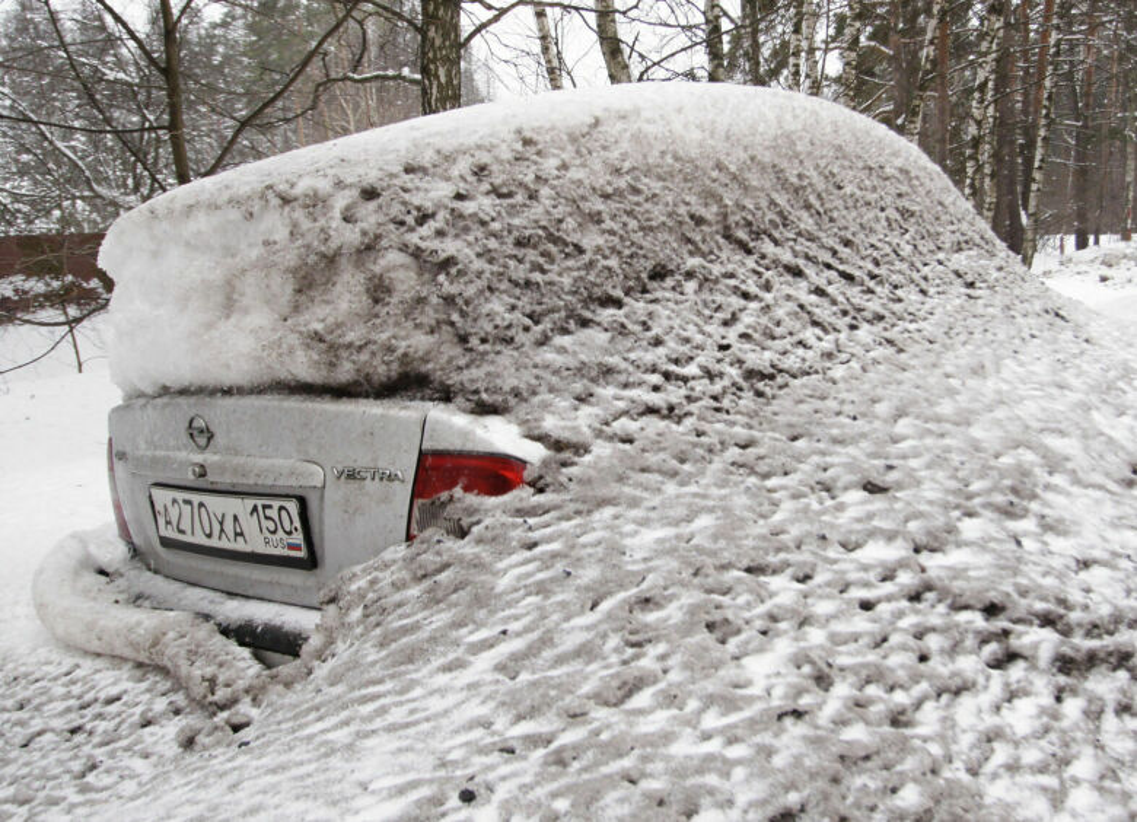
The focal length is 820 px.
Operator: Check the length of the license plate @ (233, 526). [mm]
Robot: 506 mm
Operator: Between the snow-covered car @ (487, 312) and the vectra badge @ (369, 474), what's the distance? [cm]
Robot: 58.6 cm
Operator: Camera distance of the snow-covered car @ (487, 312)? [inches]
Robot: 95.8 in
